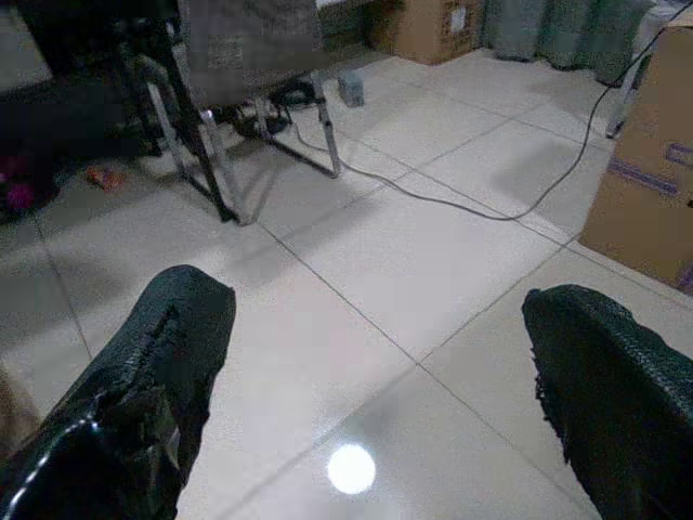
Calculate the distance from point [507, 206] to point [394, 371].
1. 0.65m 2. 0.28m 3. 0.43m
1

Calculate the distance from point [362, 441] to point [373, 215].
1. 2.63m 2. 1.34m 3. 0.69m 4. 5.15m
3

Calculate the distance from point [517, 232] to point [220, 200].
1. 1.78m 2. 7.74m 3. 0.85m 4. 3.71m
3

